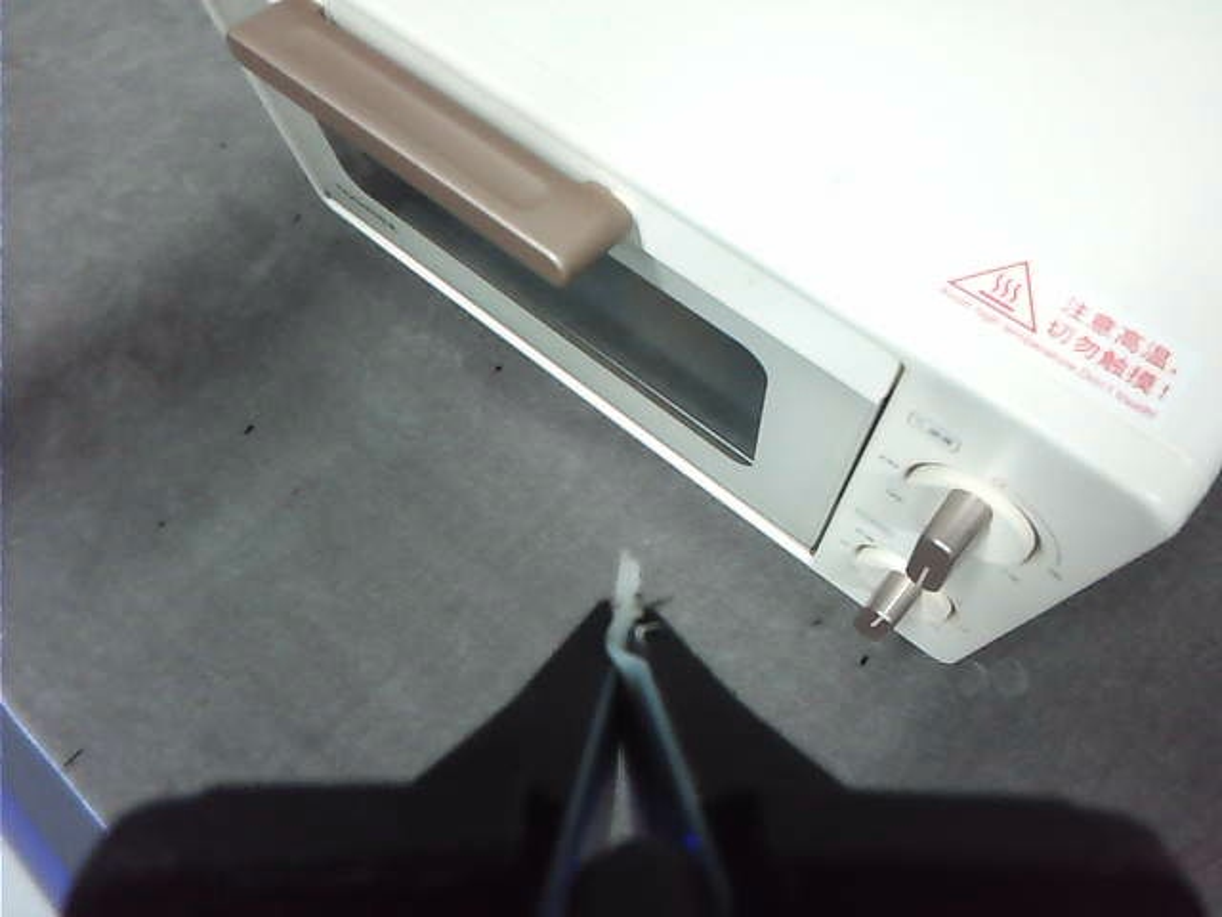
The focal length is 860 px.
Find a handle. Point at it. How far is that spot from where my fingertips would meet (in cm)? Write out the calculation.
Where the fingertips would meet: at (625, 622), depth ≈ 13.4 cm
Handle: at (430, 136), depth ≈ 23.3 cm
Forward = object depth − fingertip depth = 23.3 − 13.4 = 9.9 cm
Right of the fingertips ≈ -5.3 cm
Down from the fingertips ≈ -11.2 cm
Straight-line distance = √(forward² + right² + down²) = √(9.9² + (-5.3)² + (-11.2)²) = 15.9 cm
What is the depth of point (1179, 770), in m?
0.33
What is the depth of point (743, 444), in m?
0.30
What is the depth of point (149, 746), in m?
0.36
